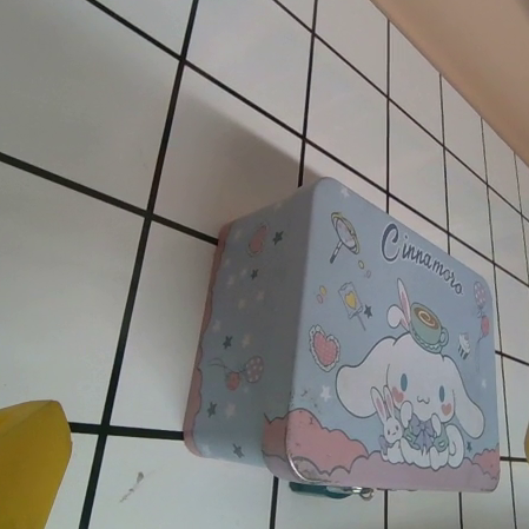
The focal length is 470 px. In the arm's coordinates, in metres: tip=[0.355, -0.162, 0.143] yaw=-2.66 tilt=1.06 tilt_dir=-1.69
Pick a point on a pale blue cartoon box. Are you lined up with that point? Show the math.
Pale blue cartoon box: at (344, 371)
Going straight down, the gripper lands at: (56, 420)
Gap right in the picture ≈ 0.086 m
Gap up in the picture ≈ 0.019 m
Picture right, in the arm's axes = (cos(yaw), sin(yaw)) = (cos(-2.66), sin(-2.66)) = (-0.886, -0.463)
Picture up, in the arm's axes = (-sin(yaw), cos(yaw)) = (0.463, -0.886)
Move = gap right * picture right + gap up * picture up = 0.086 * (-0.886, -0.463) + 0.019 * (0.463, -0.886) = (-0.067, -0.057) m
Target = tip + move = (0.355, -0.162) + (-0.067, -0.057) = (0.288, -0.219) m
Length of the move = sqrt((-0.067)^2 + (-0.057)^2) = 0.088 m
Lined up (within 0.02 m)? 0.088 >= 0.02, so no
